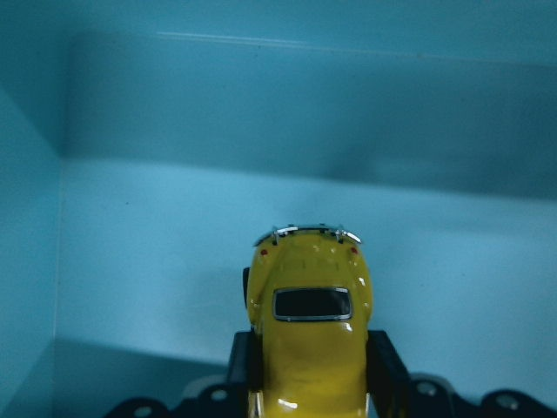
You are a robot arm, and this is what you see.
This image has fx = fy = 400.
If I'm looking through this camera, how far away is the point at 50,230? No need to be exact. 0.20 meters.
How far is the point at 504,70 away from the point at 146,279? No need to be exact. 0.19 meters.
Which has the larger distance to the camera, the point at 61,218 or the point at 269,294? The point at 61,218.
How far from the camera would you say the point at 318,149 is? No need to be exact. 0.19 meters.
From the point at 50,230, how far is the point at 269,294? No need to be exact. 0.13 meters.
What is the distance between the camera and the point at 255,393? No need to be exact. 0.13 meters.
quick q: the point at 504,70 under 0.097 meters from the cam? No.
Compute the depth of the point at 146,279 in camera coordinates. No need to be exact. 0.21 meters.
